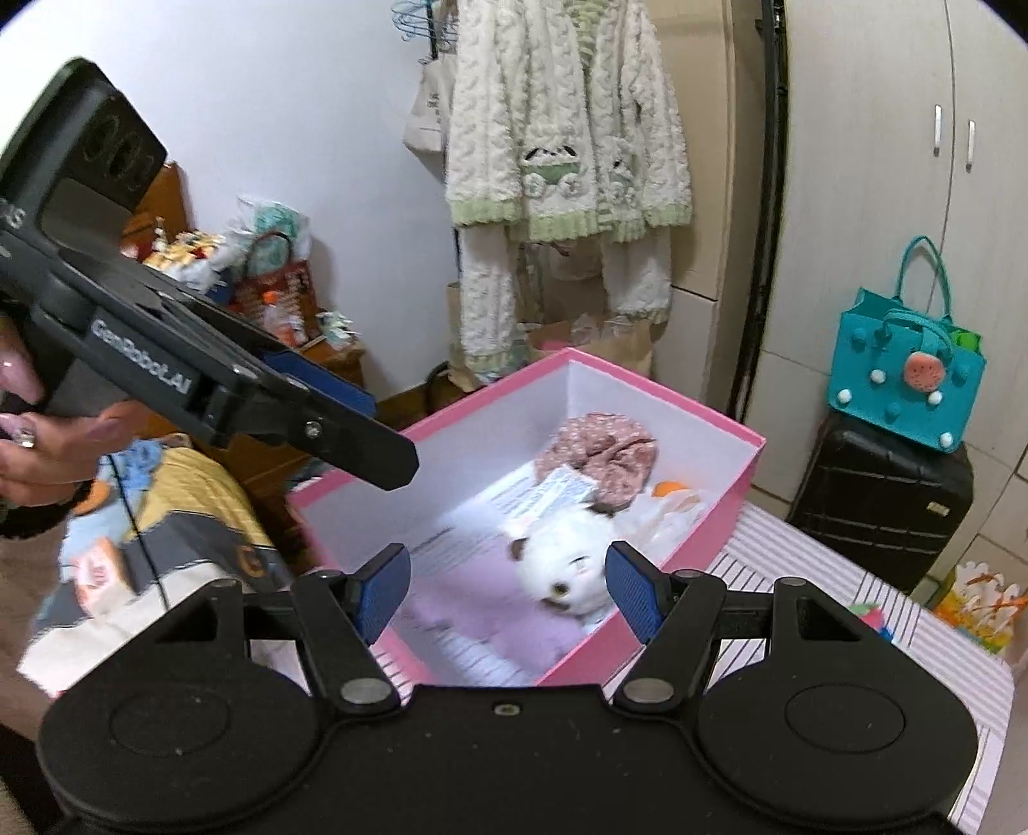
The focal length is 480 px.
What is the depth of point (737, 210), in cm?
97.4
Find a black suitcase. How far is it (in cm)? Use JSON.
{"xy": [886, 500], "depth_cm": 67.4}
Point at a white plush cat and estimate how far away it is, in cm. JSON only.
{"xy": [562, 555], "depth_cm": 29.2}
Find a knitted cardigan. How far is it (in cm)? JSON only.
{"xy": [565, 123], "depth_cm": 75.5}
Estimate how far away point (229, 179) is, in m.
0.958
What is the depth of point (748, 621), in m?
0.082
